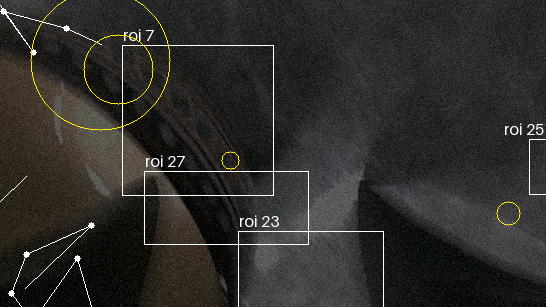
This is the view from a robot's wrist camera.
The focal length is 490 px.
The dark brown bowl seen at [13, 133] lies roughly 79 mm from the fingertips.
